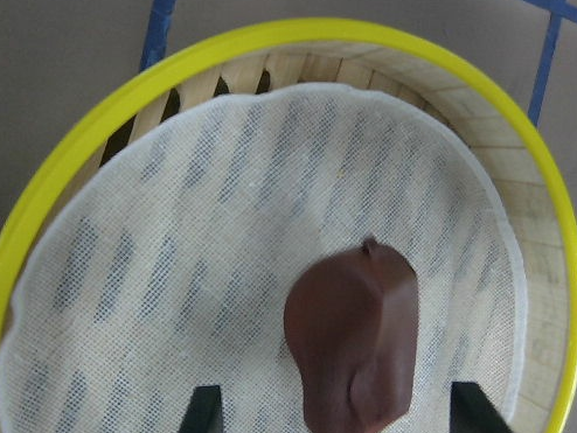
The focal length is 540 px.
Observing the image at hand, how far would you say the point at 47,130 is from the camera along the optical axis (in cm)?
24.7

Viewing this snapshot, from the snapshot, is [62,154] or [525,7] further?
[525,7]

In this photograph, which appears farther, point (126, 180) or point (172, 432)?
point (172, 432)

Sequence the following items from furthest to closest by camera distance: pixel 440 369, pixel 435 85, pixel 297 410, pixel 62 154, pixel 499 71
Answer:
pixel 499 71 → pixel 440 369 → pixel 297 410 → pixel 435 85 → pixel 62 154

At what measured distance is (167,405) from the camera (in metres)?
0.19

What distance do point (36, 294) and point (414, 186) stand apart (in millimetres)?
143

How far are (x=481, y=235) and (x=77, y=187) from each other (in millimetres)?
164

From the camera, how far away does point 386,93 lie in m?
0.20

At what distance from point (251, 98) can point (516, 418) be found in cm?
17.6

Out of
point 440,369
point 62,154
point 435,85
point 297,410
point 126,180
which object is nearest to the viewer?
point 62,154

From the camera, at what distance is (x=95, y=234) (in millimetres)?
175

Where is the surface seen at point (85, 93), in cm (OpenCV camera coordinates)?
(-9.4, -5.7, 25.2)

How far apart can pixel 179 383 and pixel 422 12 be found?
24.2 cm

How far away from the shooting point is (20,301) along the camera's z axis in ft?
0.51

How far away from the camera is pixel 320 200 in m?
0.21

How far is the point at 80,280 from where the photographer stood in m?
0.18

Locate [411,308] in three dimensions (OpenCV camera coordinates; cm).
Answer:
(4.1, 3.1, 17.9)

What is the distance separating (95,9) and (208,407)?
193mm

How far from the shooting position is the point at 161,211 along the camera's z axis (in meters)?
0.18

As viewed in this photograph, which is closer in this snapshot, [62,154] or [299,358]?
[62,154]

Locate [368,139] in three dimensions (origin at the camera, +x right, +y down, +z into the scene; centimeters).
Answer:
(3.0, -2.9, 20.6)

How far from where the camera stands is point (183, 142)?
6.83 inches
